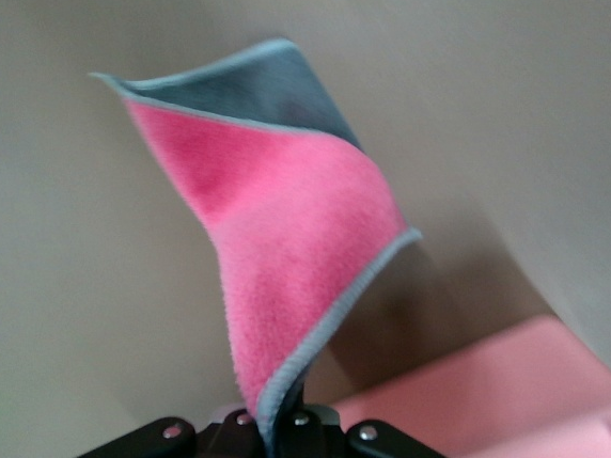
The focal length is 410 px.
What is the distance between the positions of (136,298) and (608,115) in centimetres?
33.4

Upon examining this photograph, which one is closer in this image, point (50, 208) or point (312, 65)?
point (312, 65)

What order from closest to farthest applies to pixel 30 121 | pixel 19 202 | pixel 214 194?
1. pixel 214 194
2. pixel 30 121
3. pixel 19 202

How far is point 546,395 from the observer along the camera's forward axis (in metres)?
0.194

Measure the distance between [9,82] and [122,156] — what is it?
0.095 metres

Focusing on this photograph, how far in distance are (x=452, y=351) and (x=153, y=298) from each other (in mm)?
224

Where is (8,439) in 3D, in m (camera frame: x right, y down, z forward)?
(-0.292, 0.207, 0.403)

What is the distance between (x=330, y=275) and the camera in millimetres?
155

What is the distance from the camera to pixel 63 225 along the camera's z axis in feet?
1.042

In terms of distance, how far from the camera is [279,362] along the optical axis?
0.131 meters

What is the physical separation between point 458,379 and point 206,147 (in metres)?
0.207

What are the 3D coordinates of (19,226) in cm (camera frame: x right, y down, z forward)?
(-22.5, -0.2, 32.7)

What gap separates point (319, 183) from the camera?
20.4 centimetres

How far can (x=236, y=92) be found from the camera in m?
0.258

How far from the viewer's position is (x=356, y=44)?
0.239 m

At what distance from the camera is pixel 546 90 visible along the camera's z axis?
0.224 meters

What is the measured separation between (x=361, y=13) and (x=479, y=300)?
19.0 cm

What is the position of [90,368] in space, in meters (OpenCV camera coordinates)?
(-0.185, 0.121, 0.354)

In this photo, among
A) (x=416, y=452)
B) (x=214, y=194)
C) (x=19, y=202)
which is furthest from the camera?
(x=19, y=202)

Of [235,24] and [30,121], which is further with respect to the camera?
[30,121]

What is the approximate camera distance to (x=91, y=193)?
0.304 meters

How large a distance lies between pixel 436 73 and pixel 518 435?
0.626 ft

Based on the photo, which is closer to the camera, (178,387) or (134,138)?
(134,138)
